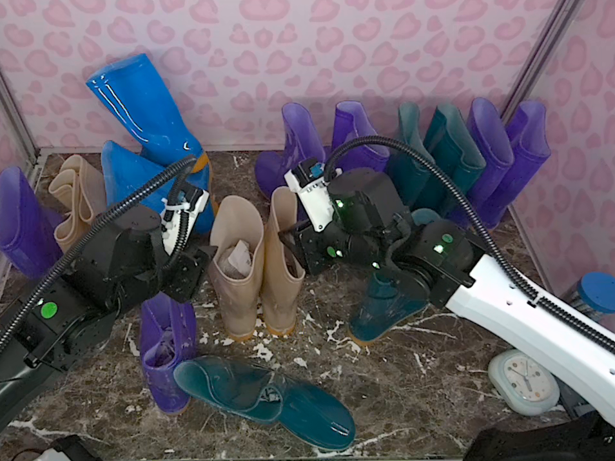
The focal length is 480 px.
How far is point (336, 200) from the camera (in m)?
0.54
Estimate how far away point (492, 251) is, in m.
0.47
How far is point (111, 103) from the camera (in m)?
0.99
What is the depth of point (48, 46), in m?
1.06
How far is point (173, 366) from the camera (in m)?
0.63
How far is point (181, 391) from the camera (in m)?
0.62
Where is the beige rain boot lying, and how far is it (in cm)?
(236, 247), 81.1 cm
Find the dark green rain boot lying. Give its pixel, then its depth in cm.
(310, 414), 77.3 cm
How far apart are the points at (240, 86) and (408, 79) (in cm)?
39.0
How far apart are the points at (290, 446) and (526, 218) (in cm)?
77.2
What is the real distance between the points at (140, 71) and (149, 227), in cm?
52.1
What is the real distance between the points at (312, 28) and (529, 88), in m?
0.52
